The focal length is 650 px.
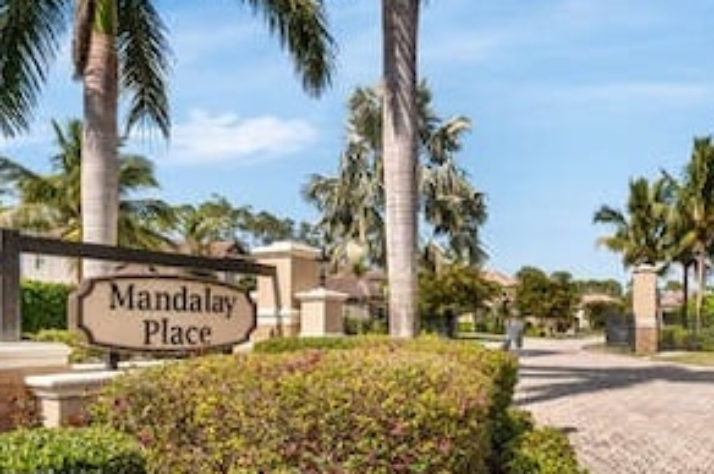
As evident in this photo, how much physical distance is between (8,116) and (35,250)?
7.53 m

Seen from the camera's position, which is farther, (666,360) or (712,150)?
(712,150)

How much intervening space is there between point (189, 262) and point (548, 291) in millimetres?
33131

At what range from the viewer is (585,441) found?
7.71 m

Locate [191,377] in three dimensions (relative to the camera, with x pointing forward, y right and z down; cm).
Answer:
(382, -92, 84)

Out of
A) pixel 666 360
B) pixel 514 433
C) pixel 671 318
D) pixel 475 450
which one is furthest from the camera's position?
pixel 671 318

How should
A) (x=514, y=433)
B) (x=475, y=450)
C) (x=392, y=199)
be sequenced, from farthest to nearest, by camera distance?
1. (x=392, y=199)
2. (x=514, y=433)
3. (x=475, y=450)

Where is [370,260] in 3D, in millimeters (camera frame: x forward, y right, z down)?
(29387, 838, 1217)

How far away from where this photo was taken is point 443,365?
386cm

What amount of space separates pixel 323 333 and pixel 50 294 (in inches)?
548

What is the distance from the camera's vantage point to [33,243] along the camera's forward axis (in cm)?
562

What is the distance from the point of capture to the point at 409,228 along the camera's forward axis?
9.45 meters

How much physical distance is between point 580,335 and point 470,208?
68.9ft

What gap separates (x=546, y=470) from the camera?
4012 millimetres

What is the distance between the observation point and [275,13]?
10575 mm

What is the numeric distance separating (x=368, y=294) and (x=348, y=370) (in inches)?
1221

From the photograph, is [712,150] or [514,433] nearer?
[514,433]

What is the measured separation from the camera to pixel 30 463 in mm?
3460

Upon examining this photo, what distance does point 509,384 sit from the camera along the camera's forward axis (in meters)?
6.25

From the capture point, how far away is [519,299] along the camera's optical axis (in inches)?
1490

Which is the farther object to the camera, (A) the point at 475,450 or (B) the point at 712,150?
(B) the point at 712,150

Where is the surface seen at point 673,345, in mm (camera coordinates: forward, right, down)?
(26823, 14321, 4876)

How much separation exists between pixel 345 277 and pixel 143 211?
14492mm
